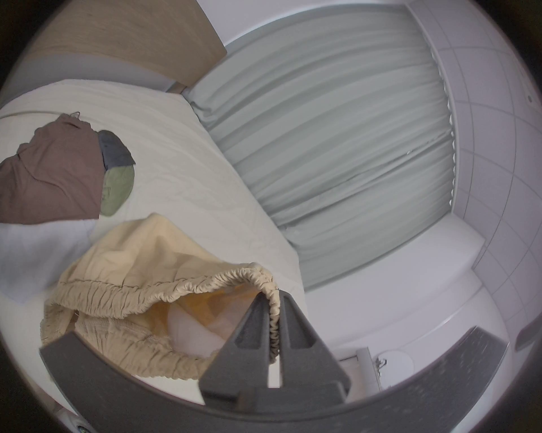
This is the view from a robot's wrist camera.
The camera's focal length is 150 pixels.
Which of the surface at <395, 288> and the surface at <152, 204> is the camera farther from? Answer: I'd go with the surface at <395, 288>.
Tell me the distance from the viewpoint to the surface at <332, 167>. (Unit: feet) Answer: It's roughly 3.9 feet from the lens.
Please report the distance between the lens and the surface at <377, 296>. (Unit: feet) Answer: It's about 5.0 feet away.
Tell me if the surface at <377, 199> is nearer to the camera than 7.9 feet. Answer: Yes
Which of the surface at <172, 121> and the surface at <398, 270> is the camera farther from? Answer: I'd go with the surface at <398, 270>.
